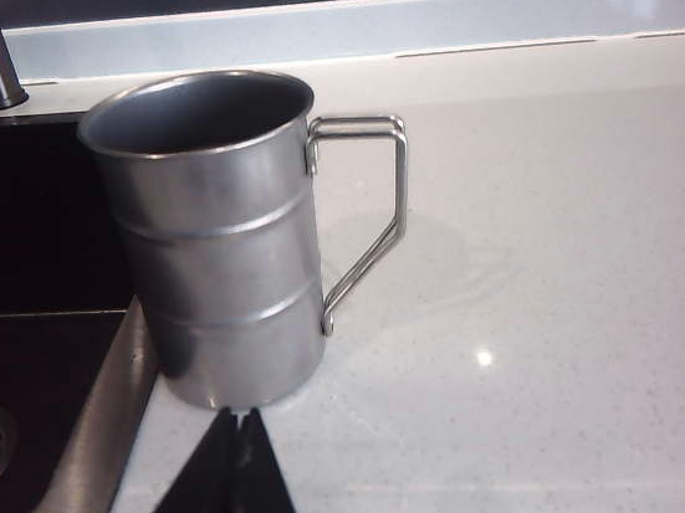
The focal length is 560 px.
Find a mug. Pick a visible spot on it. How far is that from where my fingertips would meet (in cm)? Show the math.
Where the fingertips would meet: at (242, 433), depth ≈ 9.6 cm
Mug: at (206, 155), depth ≈ 15.5 cm
Forward = object depth - fingertip depth = 15.5 - 9.6 = 5.9 cm
Right of the fingertips ≈ -1.5 cm
Down from the fingertips ≈ -5.3 cm
Distance = sqrt(forward^2 + right^2 + down^2) = sqrt(5.9^2 + (-1.5)^2 + (-5.3)^2) = 8.1 cm
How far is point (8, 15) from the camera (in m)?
0.583
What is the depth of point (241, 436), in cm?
9.1
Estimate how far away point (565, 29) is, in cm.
54.2
